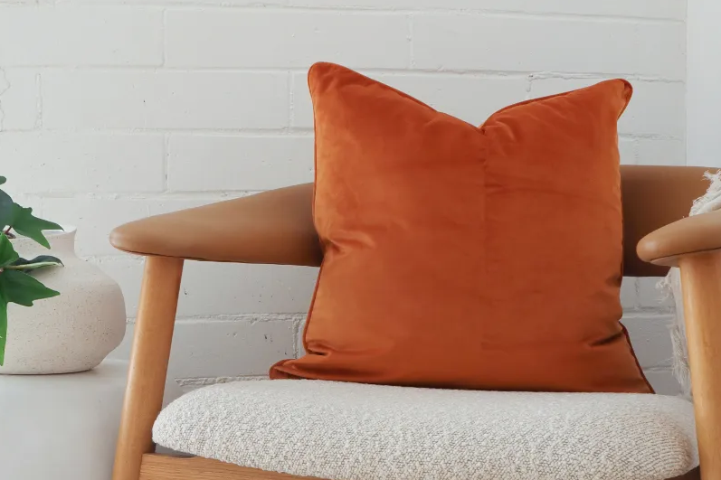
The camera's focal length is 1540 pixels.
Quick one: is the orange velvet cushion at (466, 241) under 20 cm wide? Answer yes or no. No
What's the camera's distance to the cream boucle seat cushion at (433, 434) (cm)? 160
